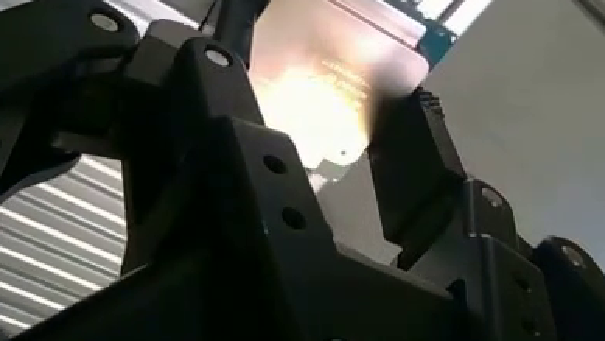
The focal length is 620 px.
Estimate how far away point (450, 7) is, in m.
0.380
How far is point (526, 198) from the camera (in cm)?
158.2
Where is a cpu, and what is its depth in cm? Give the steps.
Position in the image: (330, 64)
Edge pixels: (262, 5), (378, 99)
Size in pixels = sqrt((378 - 262)**2 + (99 - 5)**2) = 149 px
Real size ~ 3.6 cm
Depth = focal length * real size / size in pixels = 620 * 3.6 / 149 = 15.0 cm
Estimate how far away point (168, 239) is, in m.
0.087
